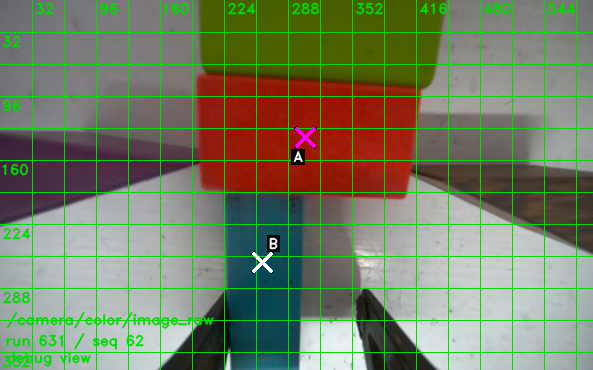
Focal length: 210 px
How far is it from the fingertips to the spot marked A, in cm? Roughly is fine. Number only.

7

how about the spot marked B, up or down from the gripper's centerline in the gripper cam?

up

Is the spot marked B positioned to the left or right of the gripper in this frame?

left

